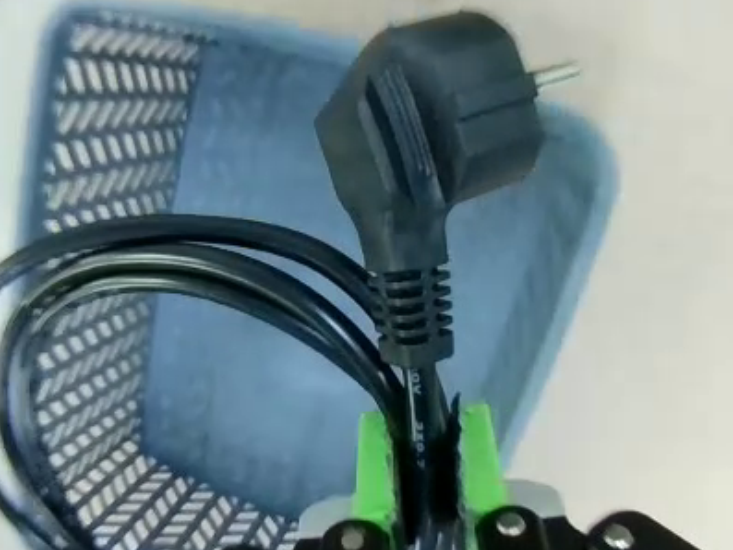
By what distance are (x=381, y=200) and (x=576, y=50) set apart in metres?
0.233

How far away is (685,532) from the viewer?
35.5 centimetres

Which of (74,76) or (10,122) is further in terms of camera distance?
(10,122)

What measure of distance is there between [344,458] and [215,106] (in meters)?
0.220

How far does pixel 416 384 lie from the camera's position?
138 millimetres

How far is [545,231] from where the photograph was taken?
320 millimetres

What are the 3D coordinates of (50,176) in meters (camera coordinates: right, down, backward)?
(-0.137, -0.044, -0.269)

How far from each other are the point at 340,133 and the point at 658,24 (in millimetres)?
245

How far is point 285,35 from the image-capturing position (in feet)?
0.703

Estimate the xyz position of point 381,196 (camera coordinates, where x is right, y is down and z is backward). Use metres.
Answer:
(0.003, -0.014, -0.119)

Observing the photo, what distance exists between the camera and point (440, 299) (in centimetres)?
13.0

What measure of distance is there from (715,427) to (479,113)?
0.303m

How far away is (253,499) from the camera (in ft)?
1.385

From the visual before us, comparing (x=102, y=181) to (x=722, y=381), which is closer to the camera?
(x=102, y=181)

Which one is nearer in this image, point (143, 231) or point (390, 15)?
point (143, 231)

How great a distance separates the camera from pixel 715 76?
0.290 m

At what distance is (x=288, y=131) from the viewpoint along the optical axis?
35.0cm
